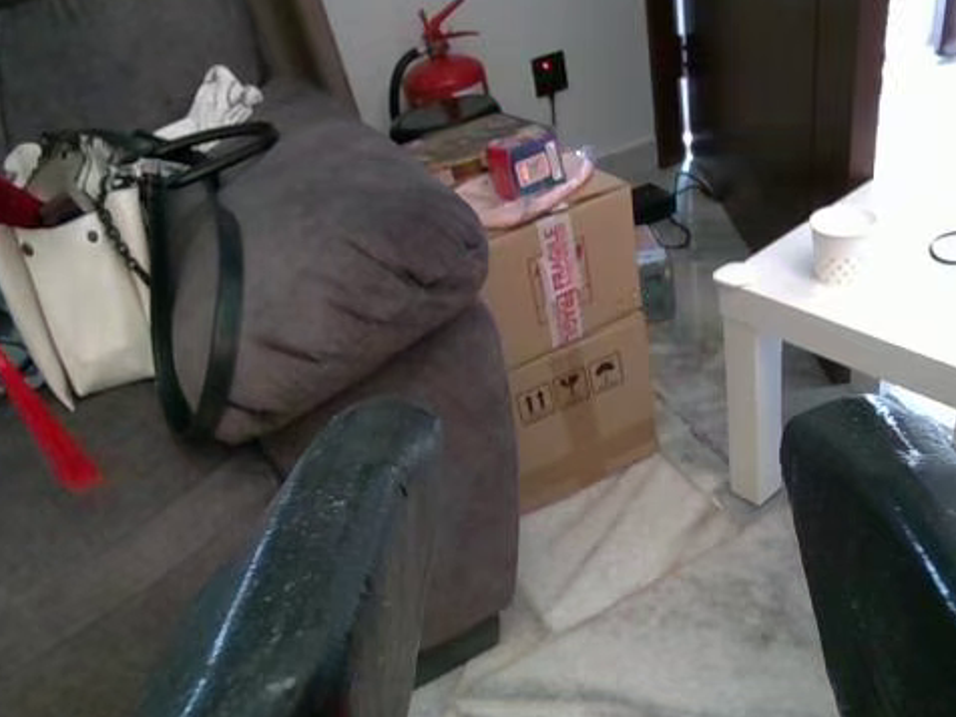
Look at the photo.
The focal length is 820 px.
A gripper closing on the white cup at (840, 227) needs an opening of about 2.2 inches.
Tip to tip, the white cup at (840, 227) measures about 3.3 inches.
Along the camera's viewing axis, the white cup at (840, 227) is 33.2 inches out.
